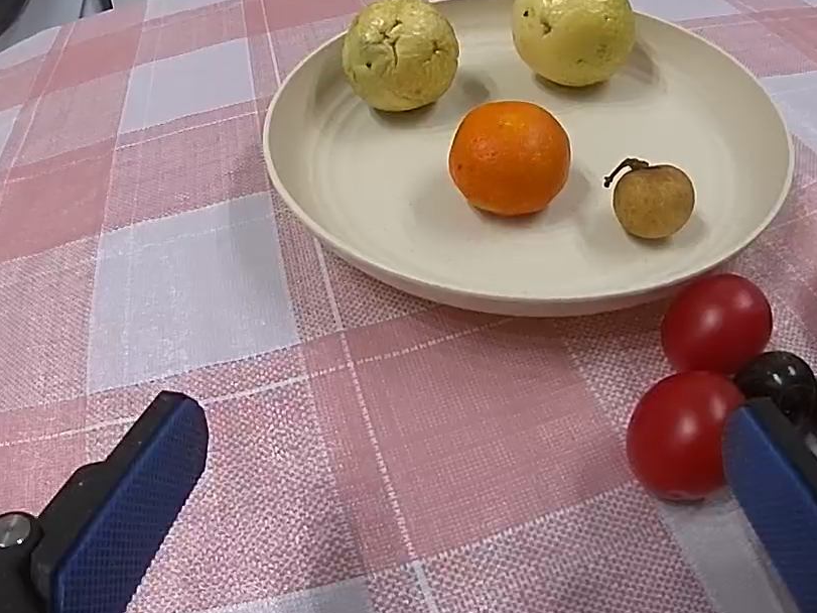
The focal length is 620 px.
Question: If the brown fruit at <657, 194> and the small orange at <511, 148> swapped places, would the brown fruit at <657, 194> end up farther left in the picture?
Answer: yes

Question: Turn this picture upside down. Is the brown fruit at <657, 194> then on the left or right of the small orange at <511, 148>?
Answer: left

